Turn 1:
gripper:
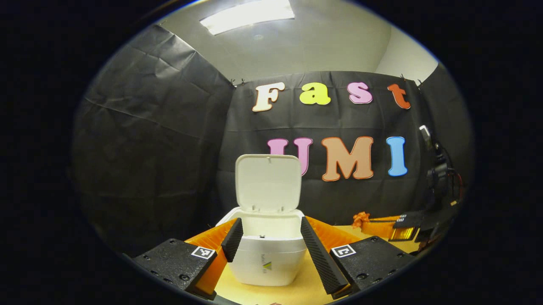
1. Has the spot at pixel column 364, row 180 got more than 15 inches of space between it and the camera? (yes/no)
yes
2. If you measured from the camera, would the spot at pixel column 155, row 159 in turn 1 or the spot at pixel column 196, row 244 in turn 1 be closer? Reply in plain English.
Of the two, the spot at pixel column 155, row 159 in turn 1 and the spot at pixel column 196, row 244 in turn 1, the one nearest the camera is the spot at pixel column 196, row 244 in turn 1.
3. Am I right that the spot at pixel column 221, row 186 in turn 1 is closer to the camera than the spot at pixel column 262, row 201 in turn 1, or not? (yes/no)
no
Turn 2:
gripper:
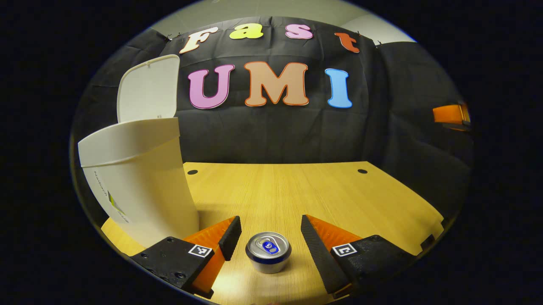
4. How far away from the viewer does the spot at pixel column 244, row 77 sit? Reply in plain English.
The spot at pixel column 244, row 77 has a depth from the camera of 24.6 inches.
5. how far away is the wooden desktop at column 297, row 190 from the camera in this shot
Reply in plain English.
The scene depth at the wooden desktop at column 297, row 190 is 17.7 inches.
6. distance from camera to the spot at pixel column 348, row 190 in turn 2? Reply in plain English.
The z-distance from the camera to the spot at pixel column 348, row 190 in turn 2 is 16.6 inches.
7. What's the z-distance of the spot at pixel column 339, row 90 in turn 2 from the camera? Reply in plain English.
Seen from the camera, the spot at pixel column 339, row 90 in turn 2 lies at a depth of 24.3 inches.
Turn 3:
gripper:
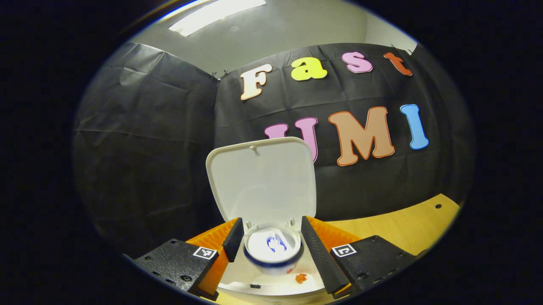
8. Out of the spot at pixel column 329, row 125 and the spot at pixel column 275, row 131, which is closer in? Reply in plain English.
Of the spot at pixel column 329, row 125 and the spot at pixel column 275, row 131, the shallower in depth is the spot at pixel column 329, row 125.
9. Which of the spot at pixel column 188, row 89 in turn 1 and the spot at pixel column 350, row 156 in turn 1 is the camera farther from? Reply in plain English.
Comparing the spot at pixel column 188, row 89 in turn 1 with the spot at pixel column 350, row 156 in turn 1, the object at greater depth is the spot at pixel column 350, row 156 in turn 1.
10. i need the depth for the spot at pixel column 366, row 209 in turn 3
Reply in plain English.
The spot at pixel column 366, row 209 in turn 3 is at a depth of 22.7 inches.
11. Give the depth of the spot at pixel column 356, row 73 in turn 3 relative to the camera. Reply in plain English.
The scene depth at the spot at pixel column 356, row 73 in turn 3 is 21.0 inches.
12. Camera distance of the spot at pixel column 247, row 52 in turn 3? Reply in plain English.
Looking through the camera, the spot at pixel column 247, row 52 in turn 3 is about 54.0 inches away.
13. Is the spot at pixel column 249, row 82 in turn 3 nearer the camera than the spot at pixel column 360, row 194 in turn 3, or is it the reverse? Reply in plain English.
In the comparison between the spot at pixel column 249, row 82 in turn 3 and the spot at pixel column 360, row 194 in turn 3, the closer to the camera is the spot at pixel column 360, row 194 in turn 3.
